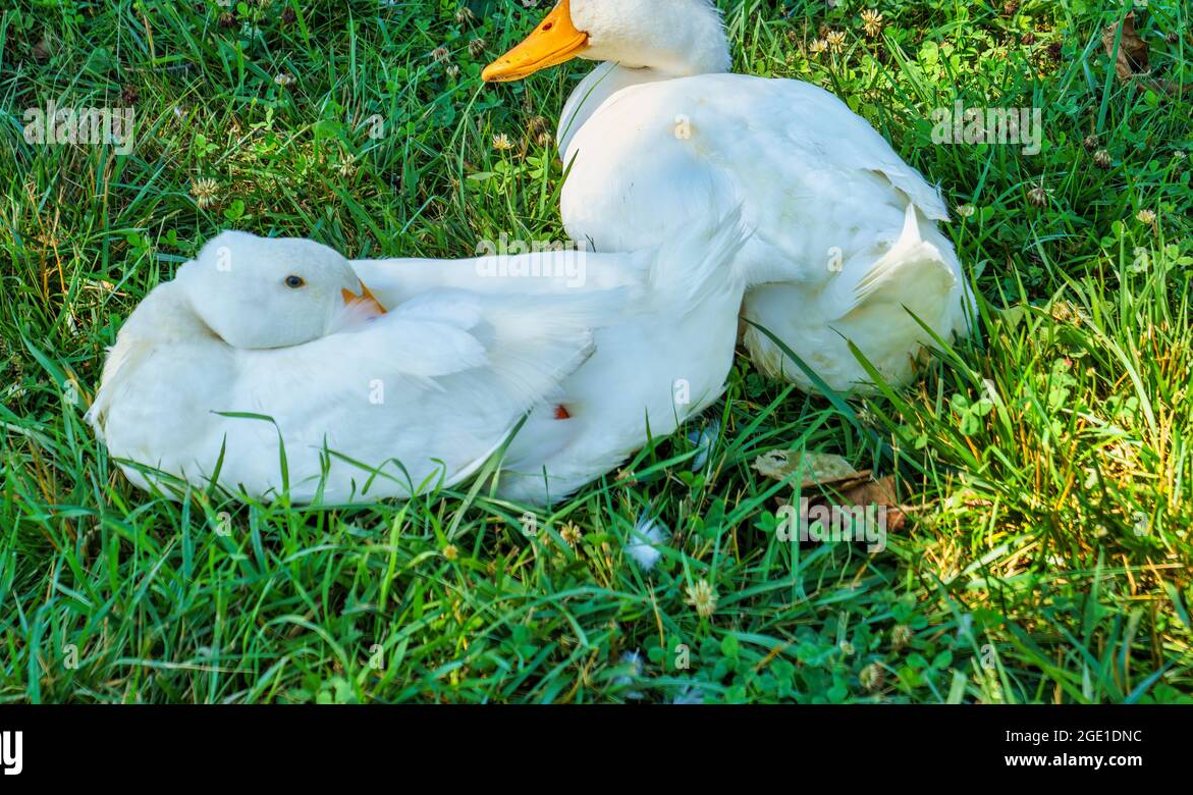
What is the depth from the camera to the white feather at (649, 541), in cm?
271.5
